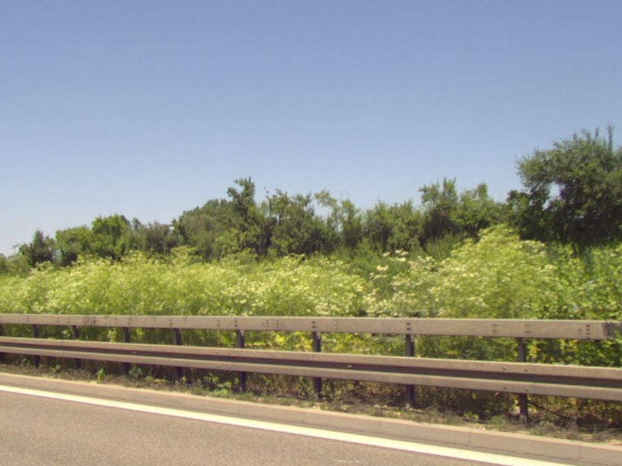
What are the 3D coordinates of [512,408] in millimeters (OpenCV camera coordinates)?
(2115, 1809, 7270)

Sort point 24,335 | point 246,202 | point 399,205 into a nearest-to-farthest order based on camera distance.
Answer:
1. point 24,335
2. point 399,205
3. point 246,202

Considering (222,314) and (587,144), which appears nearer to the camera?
(222,314)

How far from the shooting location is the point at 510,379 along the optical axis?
7.04 metres

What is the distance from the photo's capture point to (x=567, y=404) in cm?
734

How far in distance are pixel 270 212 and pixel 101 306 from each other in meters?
32.6

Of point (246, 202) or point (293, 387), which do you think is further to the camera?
point (246, 202)

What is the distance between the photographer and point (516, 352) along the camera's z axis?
7.54 m

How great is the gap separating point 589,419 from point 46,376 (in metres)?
8.85

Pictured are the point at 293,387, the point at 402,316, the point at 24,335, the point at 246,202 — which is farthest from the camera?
the point at 246,202

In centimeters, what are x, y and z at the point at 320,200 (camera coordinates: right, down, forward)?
(46, -174, 3855)

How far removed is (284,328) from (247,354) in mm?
602

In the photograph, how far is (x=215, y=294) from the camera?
10.1 m

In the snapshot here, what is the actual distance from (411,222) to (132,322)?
27.9 metres

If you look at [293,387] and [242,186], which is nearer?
[293,387]

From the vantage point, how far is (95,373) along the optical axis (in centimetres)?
1097

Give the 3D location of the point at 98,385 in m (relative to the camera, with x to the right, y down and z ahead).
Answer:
(-3.43, 2.39, 10.47)

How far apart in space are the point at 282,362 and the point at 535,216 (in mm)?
27049

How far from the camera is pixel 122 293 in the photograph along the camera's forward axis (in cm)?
1089

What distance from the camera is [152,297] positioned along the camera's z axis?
1077cm

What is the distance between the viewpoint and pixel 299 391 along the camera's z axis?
947 centimetres

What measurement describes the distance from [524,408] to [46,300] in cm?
881

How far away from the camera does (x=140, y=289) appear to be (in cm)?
1113
